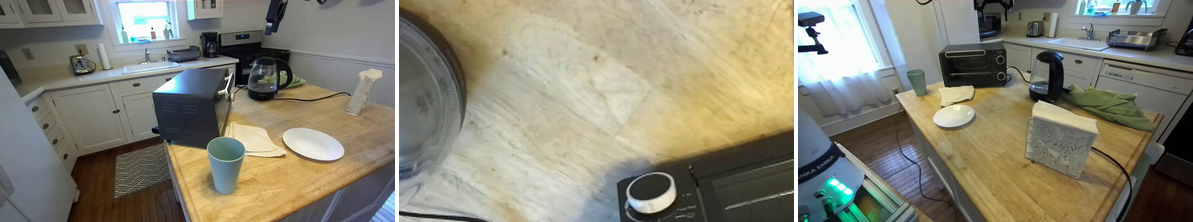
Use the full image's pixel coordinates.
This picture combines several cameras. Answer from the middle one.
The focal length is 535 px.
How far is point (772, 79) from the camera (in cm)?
48.5
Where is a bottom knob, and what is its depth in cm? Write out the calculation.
Pixel: (652, 191)
Endpoints: (626, 199), (675, 187)
Span in the image = √((675 − 626)² + (199 − 187)²) = 50 px
Actual span ≈ 4.5 cm
Depth = focal length × actual span / span in the image = 535 × 4.5 / 50 = 48.1 cm
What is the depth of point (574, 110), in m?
0.504
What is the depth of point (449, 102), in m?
0.440
